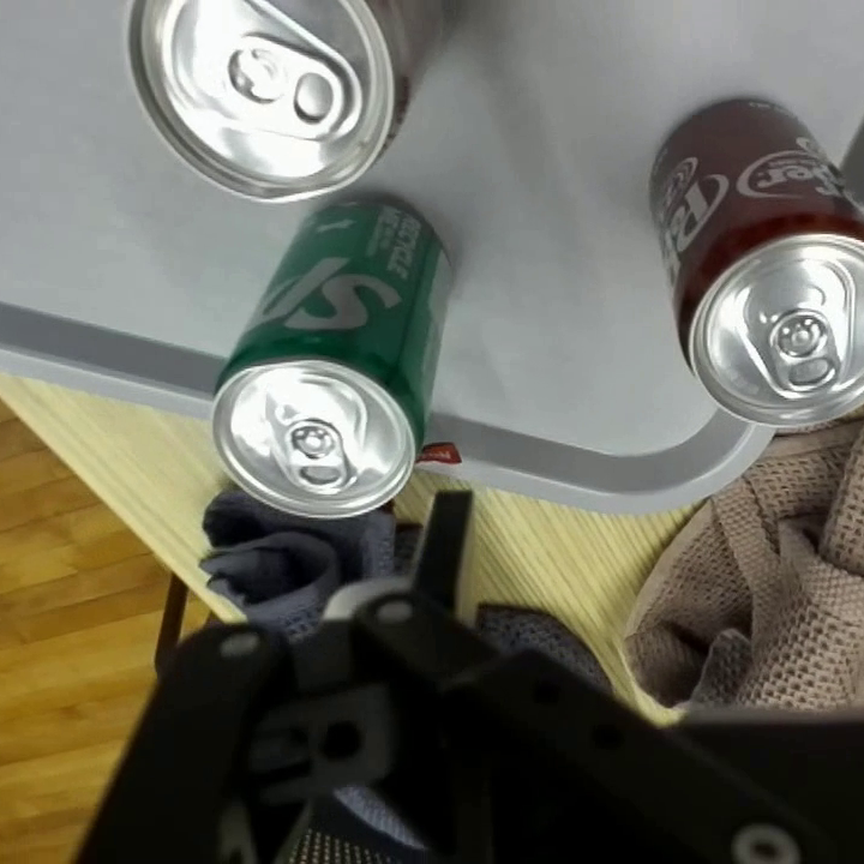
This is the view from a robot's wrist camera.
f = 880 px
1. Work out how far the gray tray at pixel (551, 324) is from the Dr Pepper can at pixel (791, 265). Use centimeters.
13.8cm
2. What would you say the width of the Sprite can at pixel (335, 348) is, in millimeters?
52mm
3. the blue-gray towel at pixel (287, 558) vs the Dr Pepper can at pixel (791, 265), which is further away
the blue-gray towel
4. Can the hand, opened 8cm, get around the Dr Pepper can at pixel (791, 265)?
yes
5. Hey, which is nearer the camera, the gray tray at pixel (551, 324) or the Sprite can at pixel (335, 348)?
the Sprite can
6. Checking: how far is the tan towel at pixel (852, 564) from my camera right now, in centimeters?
33.3cm
